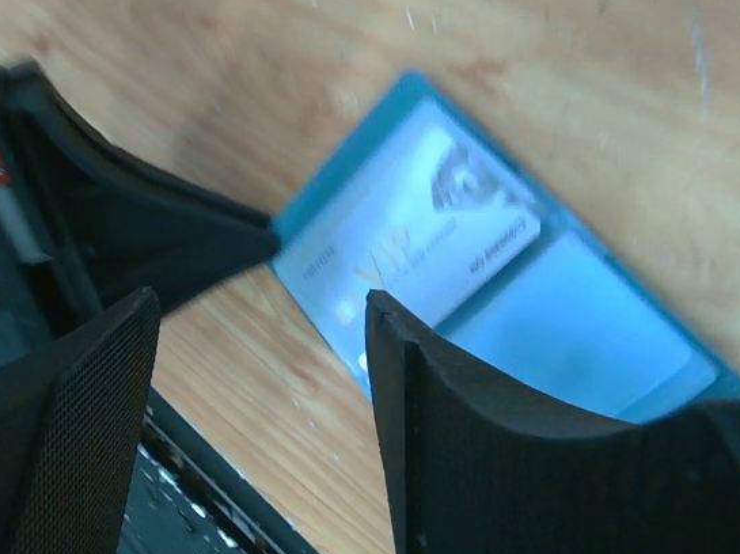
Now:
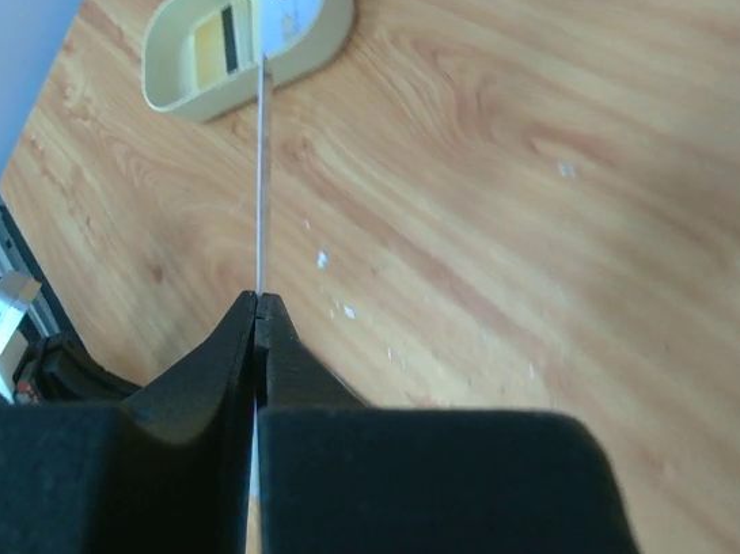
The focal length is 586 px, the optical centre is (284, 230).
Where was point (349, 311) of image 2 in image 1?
out of view
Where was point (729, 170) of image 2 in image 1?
out of view
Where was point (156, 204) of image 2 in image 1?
out of view
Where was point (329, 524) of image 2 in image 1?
on the gripper
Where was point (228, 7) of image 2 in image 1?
out of view
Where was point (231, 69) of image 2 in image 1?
out of view
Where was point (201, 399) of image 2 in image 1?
on the gripper
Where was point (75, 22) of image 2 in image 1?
out of view
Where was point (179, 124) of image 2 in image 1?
out of view
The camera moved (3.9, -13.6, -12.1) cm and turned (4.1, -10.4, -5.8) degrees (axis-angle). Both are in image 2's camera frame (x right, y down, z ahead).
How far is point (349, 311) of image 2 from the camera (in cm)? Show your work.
In image 1: out of view, so can't triangulate
Estimated depth ≈ 37.4 cm
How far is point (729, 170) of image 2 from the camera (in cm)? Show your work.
In image 1: out of view, so can't triangulate
Estimated depth ≈ 25.8 cm
